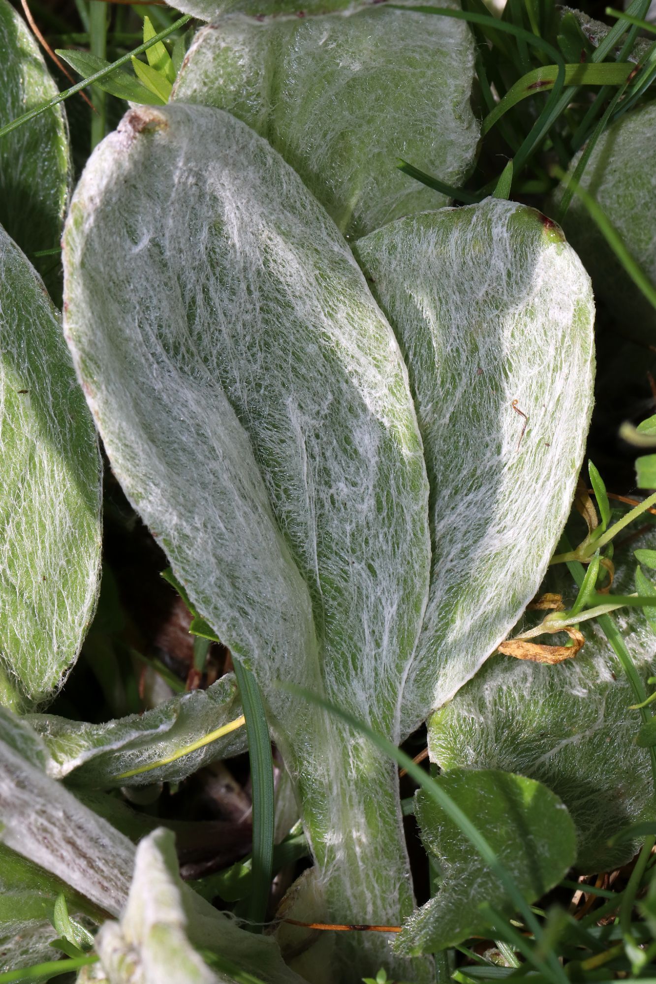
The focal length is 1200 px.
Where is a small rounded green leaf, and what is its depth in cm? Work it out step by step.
Pixel: (512, 841)
Opposite edges: (412, 951), (540, 784)
Size in pixels = sqrt((540 - 412)**2 + (951 - 784)**2) = 210 px
Real size ~ 1.8 cm
Depth = focal length * real size / size in pixels = 1200 * 1.8 / 210 = 10.3 cm
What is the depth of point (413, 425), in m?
0.112
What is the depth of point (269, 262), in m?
0.111
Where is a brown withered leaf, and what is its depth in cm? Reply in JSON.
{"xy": [542, 649], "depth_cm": 11.4}
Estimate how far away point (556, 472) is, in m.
0.110
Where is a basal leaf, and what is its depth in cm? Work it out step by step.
Pixel: (485, 411)
Opposite edges: (442, 702), (489, 199)
Size in pixels = sqrt((489 - 442)**2 + (702 - 199)**2) = 505 px
Real size ~ 4.8 cm
Depth = focal length * real size / size in pixels = 1200 * 4.8 / 505 = 11.4 cm
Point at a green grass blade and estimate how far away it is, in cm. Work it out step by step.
Pixel: (258, 792)
Opposite edges: (238, 660), (258, 930)
Size in pixels = sqrt((258 - 238)**2 + (930 - 660)**2) = 271 px
Real size ~ 2.6 cm
Depth = focal length * real size / size in pixels = 1200 * 2.6 / 271 = 11.5 cm
